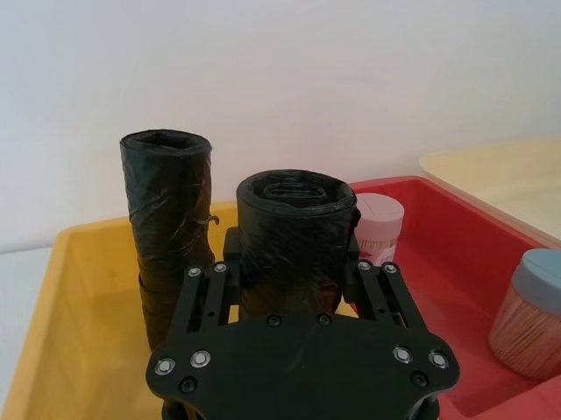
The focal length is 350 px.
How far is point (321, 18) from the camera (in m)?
0.377
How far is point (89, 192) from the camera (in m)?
0.382
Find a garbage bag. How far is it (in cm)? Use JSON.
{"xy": [299, 216], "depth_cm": 14.1}
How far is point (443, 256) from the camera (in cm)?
38.9
